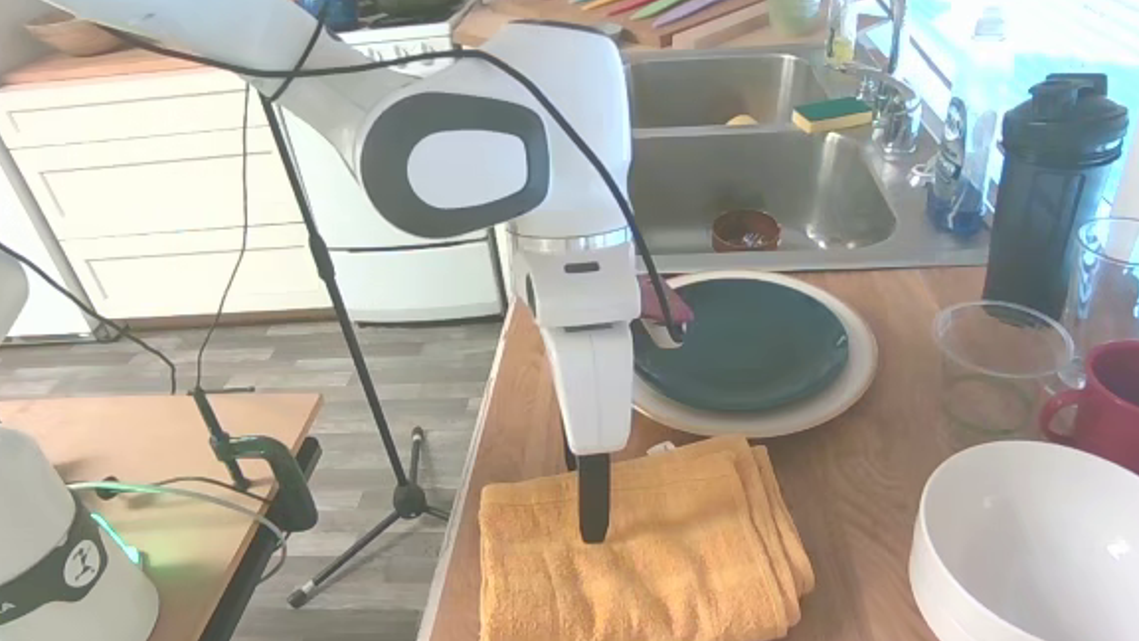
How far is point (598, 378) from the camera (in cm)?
45.5
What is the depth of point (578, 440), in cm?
46.0
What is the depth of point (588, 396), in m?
0.456
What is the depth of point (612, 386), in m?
0.456
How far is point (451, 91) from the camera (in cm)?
44.5
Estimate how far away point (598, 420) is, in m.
0.459
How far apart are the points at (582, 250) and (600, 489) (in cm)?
16.5
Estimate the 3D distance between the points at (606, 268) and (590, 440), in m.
0.105
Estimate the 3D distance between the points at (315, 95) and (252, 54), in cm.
4.6
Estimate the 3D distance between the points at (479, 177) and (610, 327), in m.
0.118
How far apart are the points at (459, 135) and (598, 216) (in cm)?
10.4
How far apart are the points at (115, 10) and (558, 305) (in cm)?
28.3
